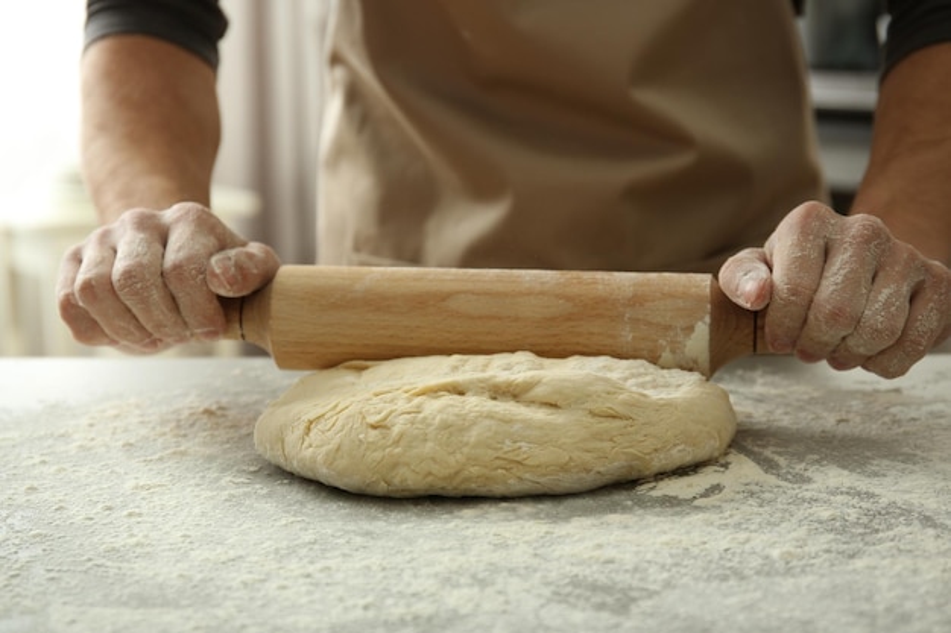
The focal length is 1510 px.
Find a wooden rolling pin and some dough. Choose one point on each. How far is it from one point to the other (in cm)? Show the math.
Wooden rolling pin: pixel (492, 316), depth ≈ 75.2 cm
Dough: pixel (492, 425), depth ≈ 69.6 cm
Difference in the image plane ≈ 5.0 cm
Depth difference = 75.2 − 69.6 = 5.6 cm
Straight-line distance = √(difference in the image plane² + depth difference²) = √(5.0² + 5.6²) = 7.5 cm
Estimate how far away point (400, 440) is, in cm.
69.3
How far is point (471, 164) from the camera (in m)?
0.91
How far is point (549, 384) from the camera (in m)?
0.71
